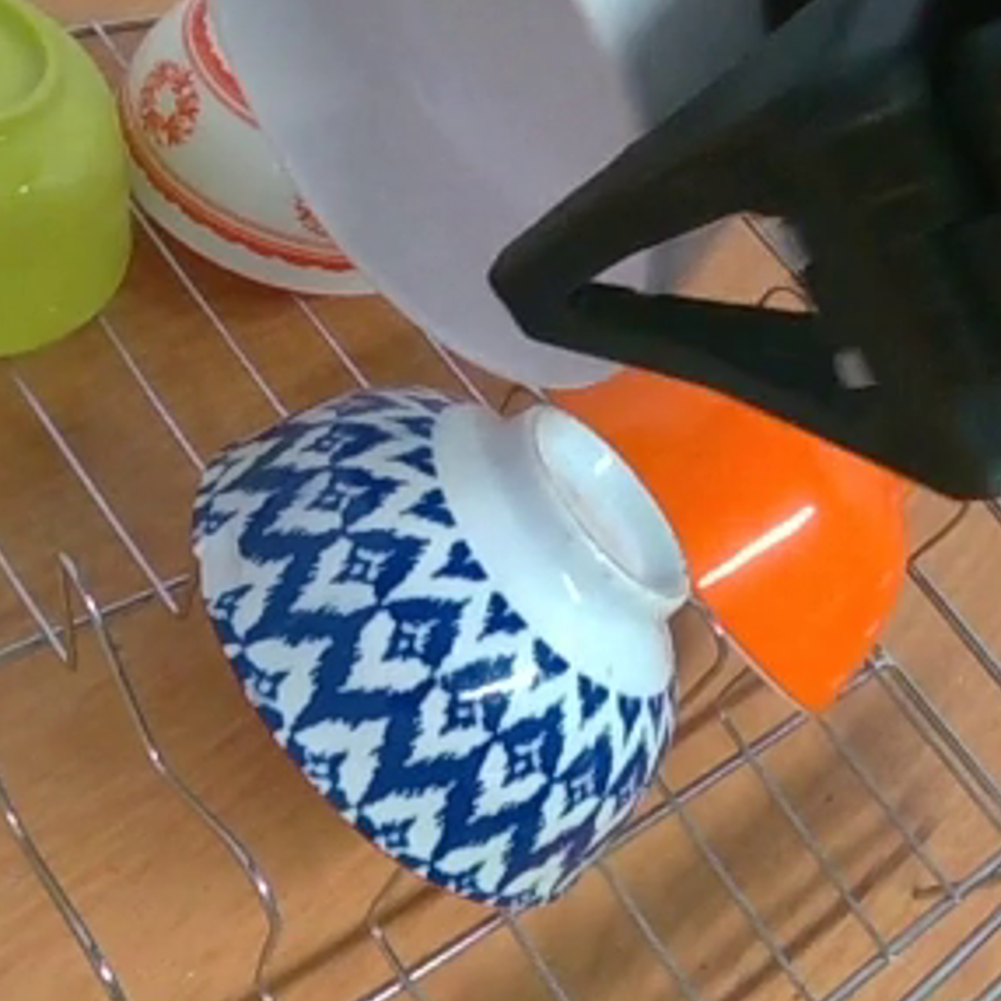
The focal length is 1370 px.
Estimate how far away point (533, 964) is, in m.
0.34
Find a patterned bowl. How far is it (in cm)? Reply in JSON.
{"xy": [439, 579], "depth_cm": 24.0}
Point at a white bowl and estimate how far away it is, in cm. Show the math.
Pixel: (211, 183)
Edge pixels: (140, 48), (277, 284)
Apparent span = √((277 - 140)² + (284 - 48)²) = 273 px
Real span ≈ 7.8 cm
Distance = focal length · real span / apparent span = 1370 · 7.8 / 273 = 39.1 cm
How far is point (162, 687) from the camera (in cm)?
34.7
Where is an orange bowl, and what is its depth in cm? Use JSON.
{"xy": [789, 526], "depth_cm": 30.8}
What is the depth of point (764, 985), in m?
0.36
